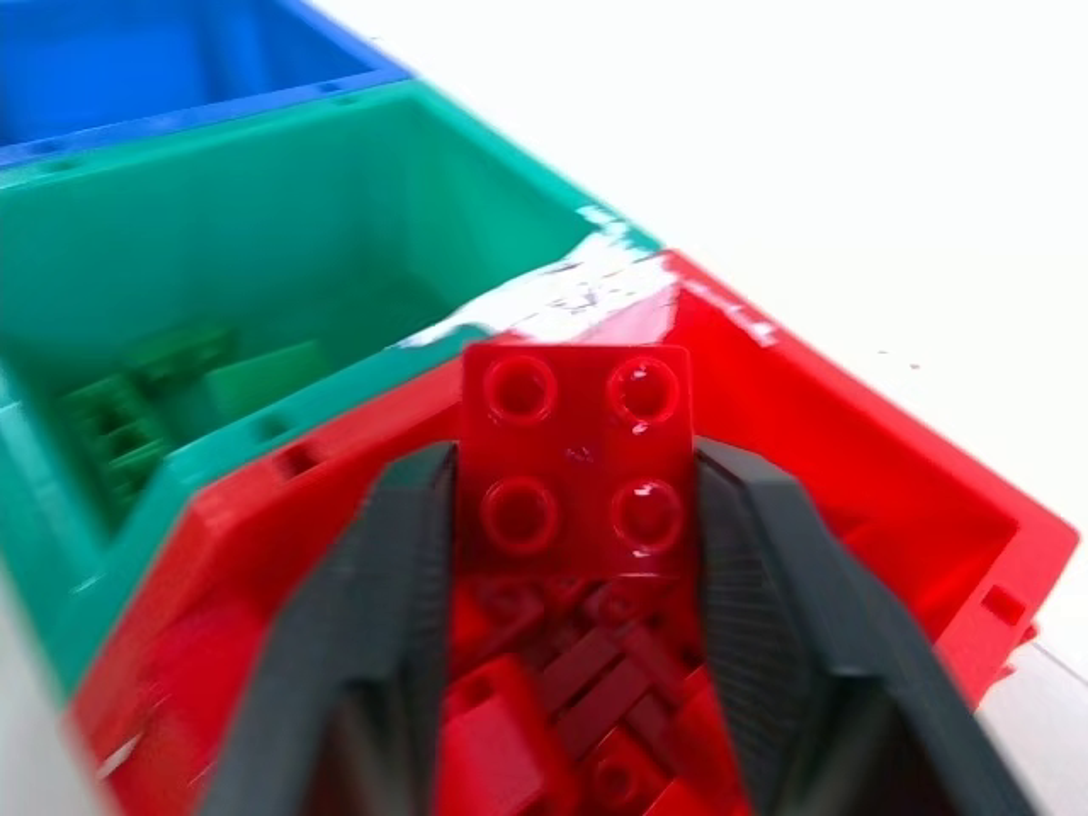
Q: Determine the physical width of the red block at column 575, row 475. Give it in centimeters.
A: approximately 3.0 cm
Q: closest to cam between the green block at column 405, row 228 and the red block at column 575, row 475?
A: the red block
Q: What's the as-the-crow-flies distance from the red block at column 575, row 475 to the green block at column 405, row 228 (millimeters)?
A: approximately 205 mm
